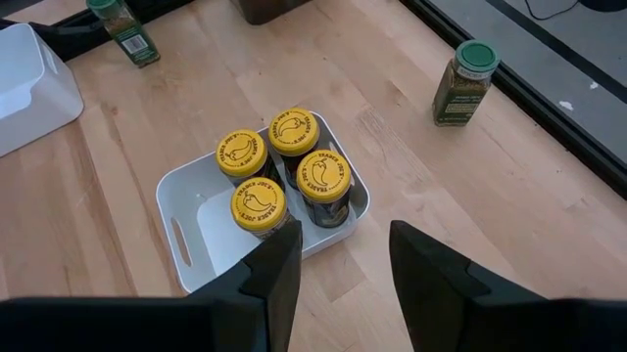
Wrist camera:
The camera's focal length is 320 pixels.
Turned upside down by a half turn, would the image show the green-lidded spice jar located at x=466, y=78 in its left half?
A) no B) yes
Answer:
B
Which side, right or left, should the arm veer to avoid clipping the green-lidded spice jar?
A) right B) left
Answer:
B
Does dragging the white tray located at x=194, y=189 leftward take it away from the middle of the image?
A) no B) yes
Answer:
B
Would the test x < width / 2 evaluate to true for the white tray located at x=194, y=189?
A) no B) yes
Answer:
B
